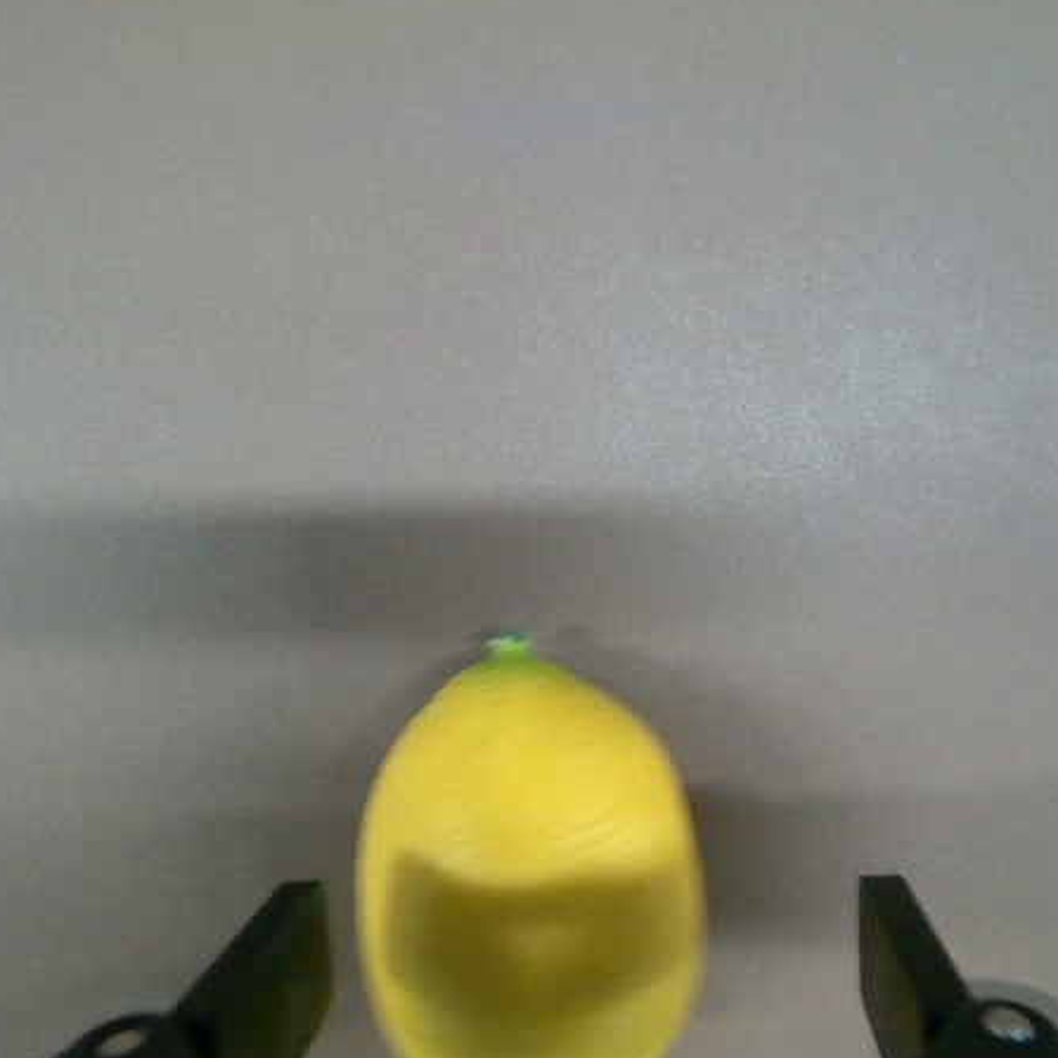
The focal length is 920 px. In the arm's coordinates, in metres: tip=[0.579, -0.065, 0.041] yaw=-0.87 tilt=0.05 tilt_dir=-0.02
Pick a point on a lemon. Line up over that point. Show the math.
Lemon: at (529, 876)
Where the gripper would land: (596, 893)
Error right in the picture ≈ -0.011 m
Error up in the picture ≈ 0.008 m
Picture right, in the arm's axes = (cos(yaw), sin(yaw)) = (cos(-0.87), sin(-0.87)) = (0.645, -0.764)
Picture up, in the arm's axes = (-sin(yaw), cos(yaw)) = (0.764, 0.645)
Move = error right × picture right + error up × picture up = -0.011 × (0.645, -0.764) + 0.008 × (0.764, 0.645) = (-0.001, 0.014) m
New position = tip + move = (0.579, -0.065) + (-0.001, 0.014) = (0.578, -0.051) m
Distance to move = √((-0.001)² + 0.014²) = 0.014 m
Lined up before moving (within 0.02 m)? 0.014 < 0.02, so yes
